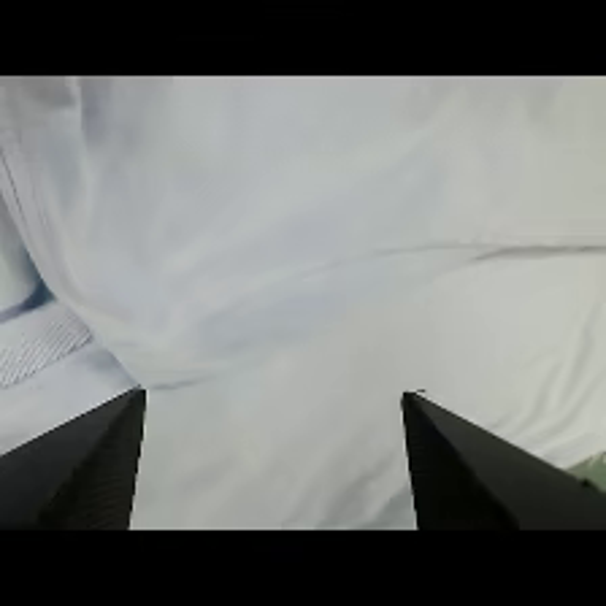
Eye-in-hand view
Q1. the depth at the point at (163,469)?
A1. Roughly 10.4 inches.

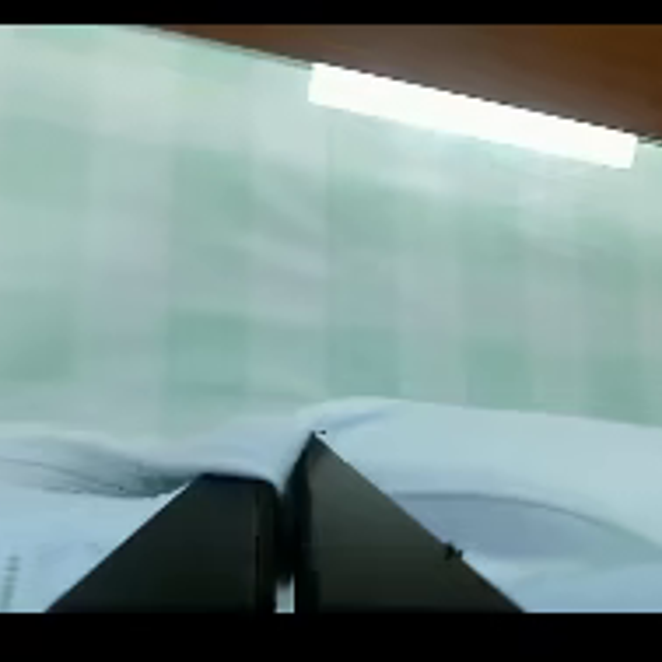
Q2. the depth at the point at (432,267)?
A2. Roughly 17.0 inches.

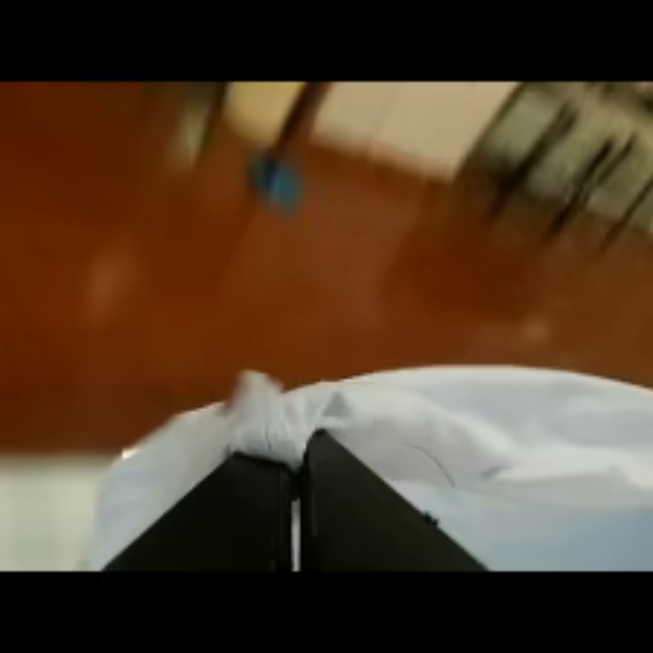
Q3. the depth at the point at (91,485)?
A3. Roughly 25.4 inches.

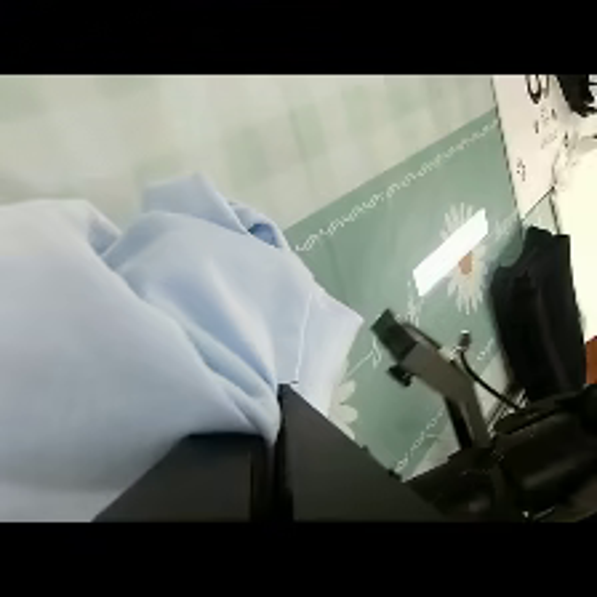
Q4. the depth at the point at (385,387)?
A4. Roughly 22.0 inches.

